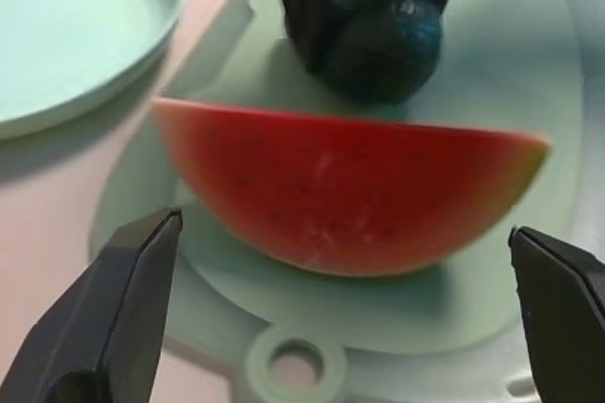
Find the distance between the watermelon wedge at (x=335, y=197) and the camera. About 19.9 cm
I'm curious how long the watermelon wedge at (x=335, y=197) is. About 11.1 cm
